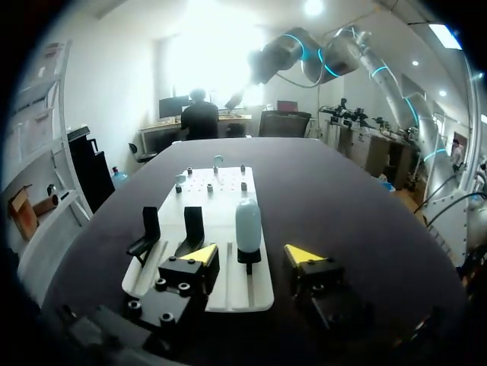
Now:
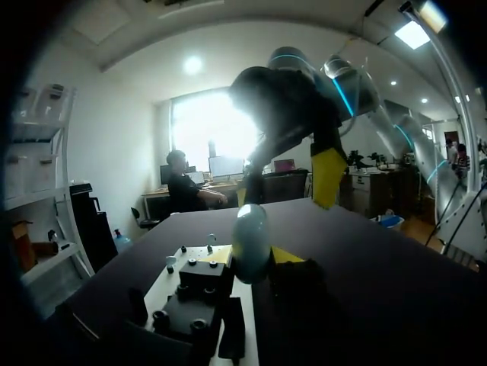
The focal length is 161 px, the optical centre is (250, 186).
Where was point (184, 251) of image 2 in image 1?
[190, 173]
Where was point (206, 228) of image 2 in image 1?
[210, 153]
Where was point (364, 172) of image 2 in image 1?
[366, 132]
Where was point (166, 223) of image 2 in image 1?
[168, 150]
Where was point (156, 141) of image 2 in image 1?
[156, 76]
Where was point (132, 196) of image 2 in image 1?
[130, 132]
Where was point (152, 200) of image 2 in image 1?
[150, 134]
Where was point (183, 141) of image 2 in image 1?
[184, 75]
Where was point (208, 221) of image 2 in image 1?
[211, 148]
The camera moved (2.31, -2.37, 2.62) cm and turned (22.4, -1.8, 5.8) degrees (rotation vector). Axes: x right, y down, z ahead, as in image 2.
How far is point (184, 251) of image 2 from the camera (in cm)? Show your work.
Same point in image 1: (190, 173)
Lens distortion: too large to triangulate
Estimated depth ≈ 30.4 cm
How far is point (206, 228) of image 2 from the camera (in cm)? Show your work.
Same point in image 1: (210, 153)
Lens distortion: small
Corrected for the turn = (210, 153) rotated by (-22.4, 1.8, -5.8) degrees = (215, 221)
Disparity in x = 215 − 206 = 9 px, too small to triangulate
Estimated depth ≈ 46.6 cm
